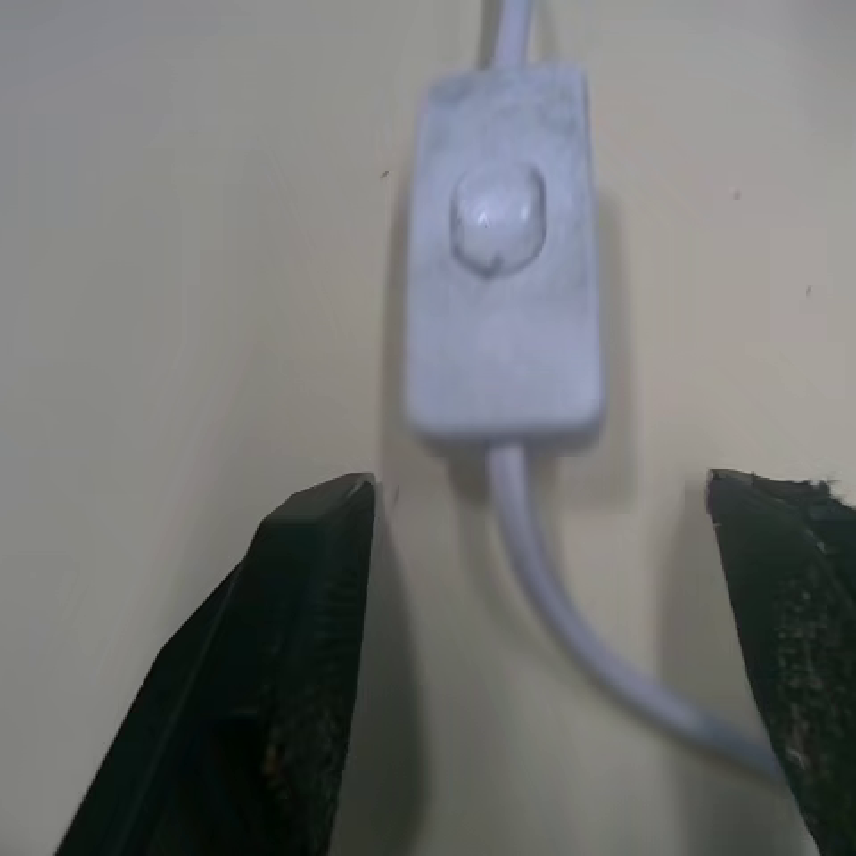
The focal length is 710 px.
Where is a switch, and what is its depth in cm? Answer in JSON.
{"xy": [503, 259], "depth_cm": 9.2}
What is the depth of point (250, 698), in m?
0.062
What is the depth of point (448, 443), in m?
0.090
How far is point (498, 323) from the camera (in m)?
0.091
